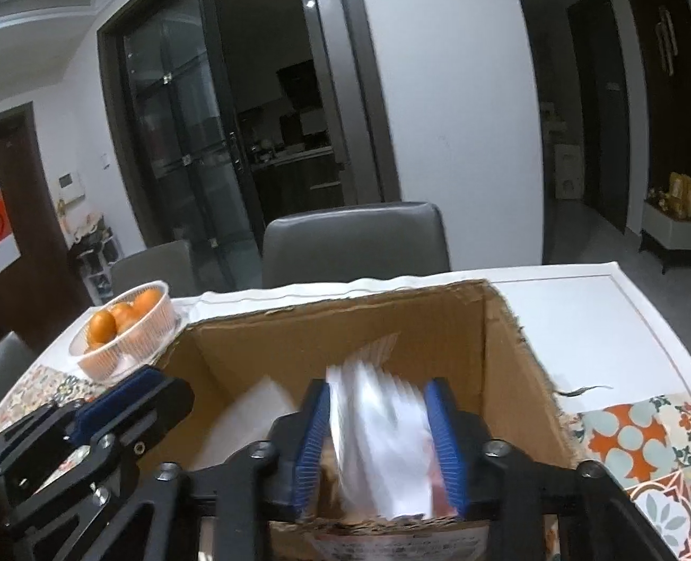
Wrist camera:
Depth ordering question: pixel (553, 255) in front of pixel (435, 321) relative to the camera? Yes or no? -> No
What's the depth to pixel (281, 437), in metres? Digits only. -> 0.08
Camera-to-pixel (548, 466) range, in metres? Digits only. -> 0.06
